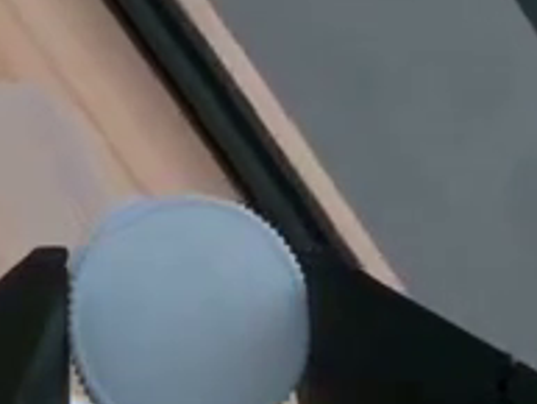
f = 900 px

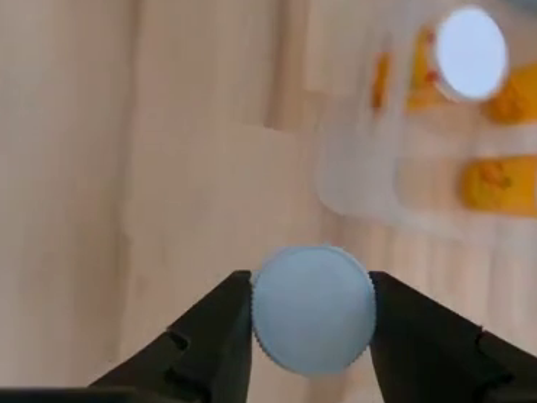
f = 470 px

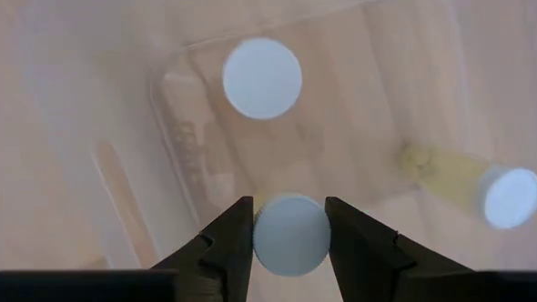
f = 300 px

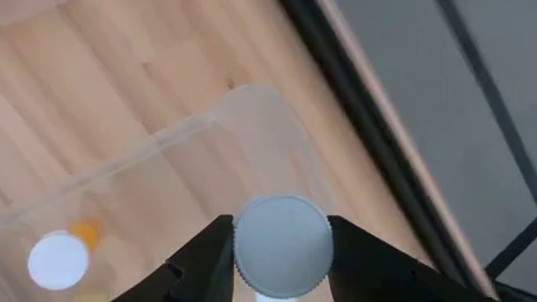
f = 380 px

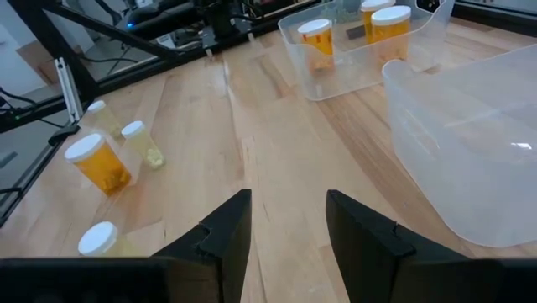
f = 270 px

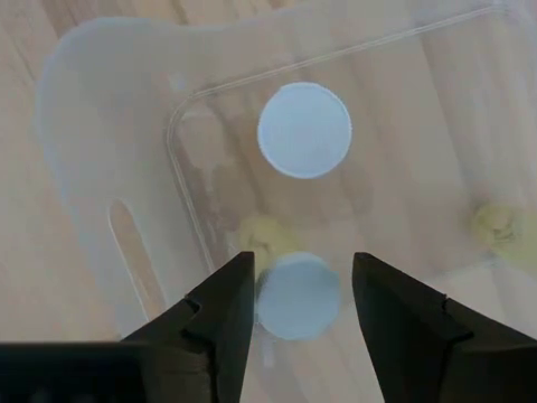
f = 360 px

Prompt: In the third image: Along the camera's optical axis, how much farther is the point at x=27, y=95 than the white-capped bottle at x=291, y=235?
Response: ~6.0 centimetres

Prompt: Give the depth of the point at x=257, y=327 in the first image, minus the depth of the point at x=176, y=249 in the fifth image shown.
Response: 3.9 centimetres

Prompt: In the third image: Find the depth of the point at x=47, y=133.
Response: ~15.5 centimetres

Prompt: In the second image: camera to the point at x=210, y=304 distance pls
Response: ~8.5 centimetres

